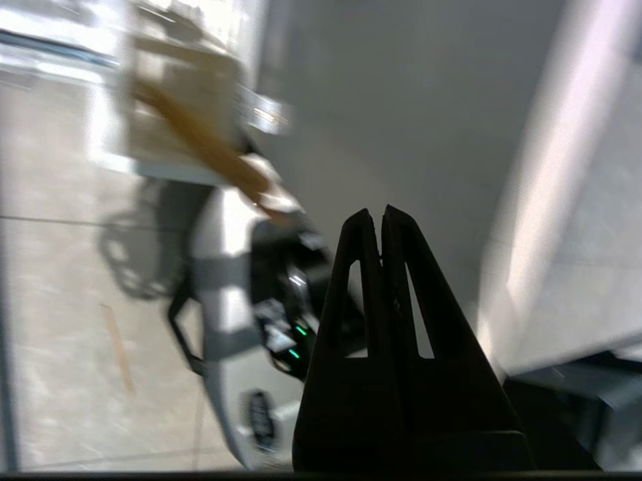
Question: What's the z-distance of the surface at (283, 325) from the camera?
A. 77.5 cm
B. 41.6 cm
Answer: A

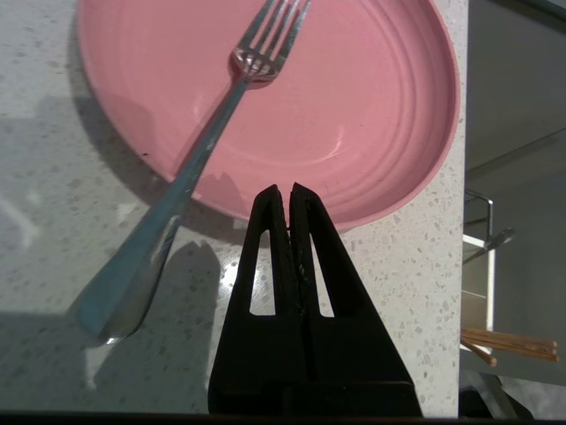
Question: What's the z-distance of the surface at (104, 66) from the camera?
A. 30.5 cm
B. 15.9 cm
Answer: B

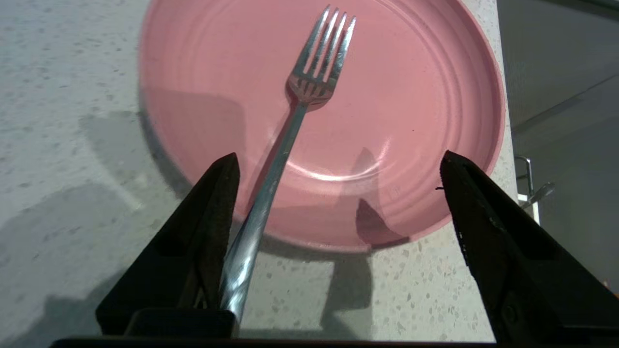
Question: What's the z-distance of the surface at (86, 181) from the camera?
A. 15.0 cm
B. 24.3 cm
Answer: A

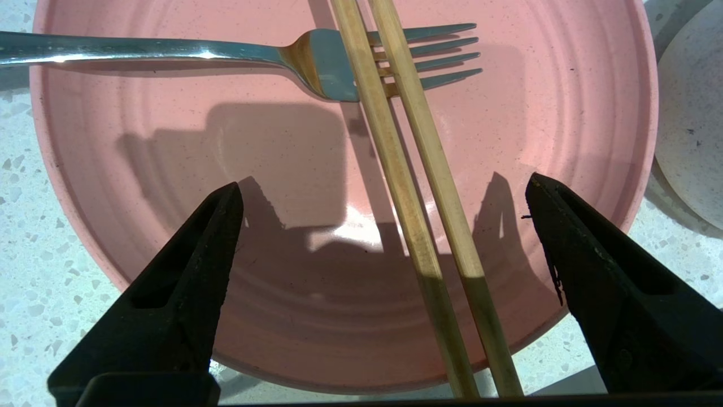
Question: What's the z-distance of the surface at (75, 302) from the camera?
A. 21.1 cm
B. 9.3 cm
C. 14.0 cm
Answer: C

